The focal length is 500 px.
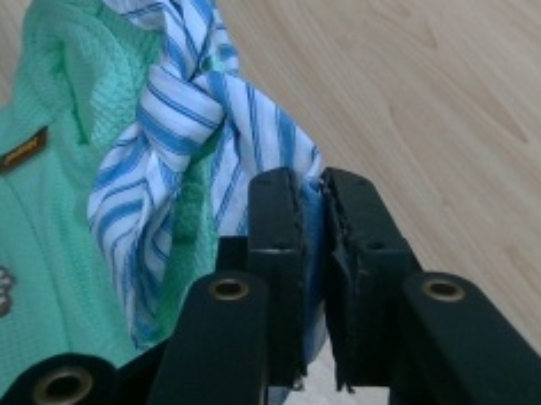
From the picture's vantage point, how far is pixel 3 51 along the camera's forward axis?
0.245m

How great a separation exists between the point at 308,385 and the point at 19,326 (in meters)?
0.118

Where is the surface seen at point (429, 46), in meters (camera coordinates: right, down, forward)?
(0.090, -0.088, 0.277)

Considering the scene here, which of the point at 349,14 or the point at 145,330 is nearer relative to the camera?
the point at 145,330

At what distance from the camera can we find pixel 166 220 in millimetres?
102

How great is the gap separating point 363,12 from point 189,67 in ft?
0.700

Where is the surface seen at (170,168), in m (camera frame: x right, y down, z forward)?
(-0.020, -0.007, 0.098)

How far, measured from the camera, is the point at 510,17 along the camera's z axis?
0.293 metres

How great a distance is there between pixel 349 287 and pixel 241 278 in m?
0.017

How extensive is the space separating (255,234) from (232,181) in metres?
0.022

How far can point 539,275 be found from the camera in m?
0.234

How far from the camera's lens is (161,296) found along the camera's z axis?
106 millimetres

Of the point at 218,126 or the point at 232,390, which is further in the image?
the point at 218,126

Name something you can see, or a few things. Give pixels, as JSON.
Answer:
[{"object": "striped ties", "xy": [179, 99]}]

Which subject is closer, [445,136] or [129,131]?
[129,131]

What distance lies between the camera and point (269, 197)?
8.4 centimetres

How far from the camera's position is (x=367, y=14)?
0.281m

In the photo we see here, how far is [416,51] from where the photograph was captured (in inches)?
10.81
